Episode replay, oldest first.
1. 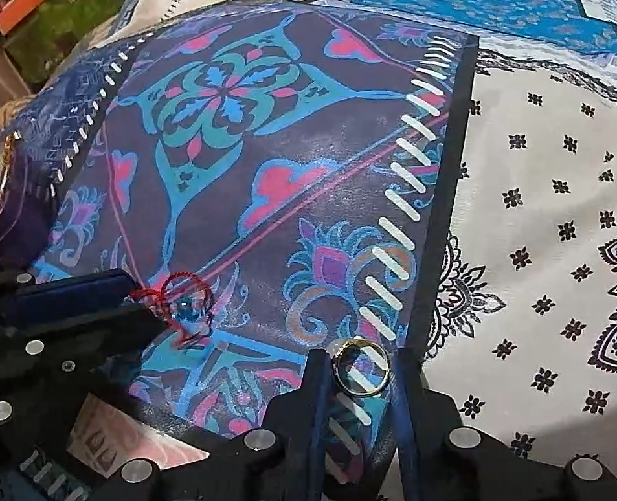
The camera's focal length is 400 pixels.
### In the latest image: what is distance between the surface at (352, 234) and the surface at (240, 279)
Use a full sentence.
The 3D distance between the surface at (352, 234) and the surface at (240, 279) comes to 4.3 cm.

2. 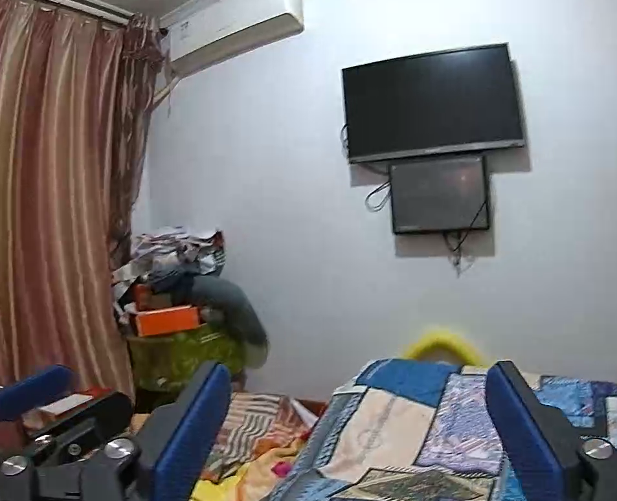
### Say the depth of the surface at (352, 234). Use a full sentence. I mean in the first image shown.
The z-distance from the camera to the surface at (352, 234) is 13.4 cm.

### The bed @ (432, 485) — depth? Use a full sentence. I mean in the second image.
The image puts the bed @ (432, 485) at a depth of 53.2 cm.

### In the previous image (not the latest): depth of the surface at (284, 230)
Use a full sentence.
The distance from the camera to the surface at (284, 230) is 14.1 cm.

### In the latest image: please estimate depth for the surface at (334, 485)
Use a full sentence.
Relative to the camera, the surface at (334, 485) sits at a depth of 57.2 cm.

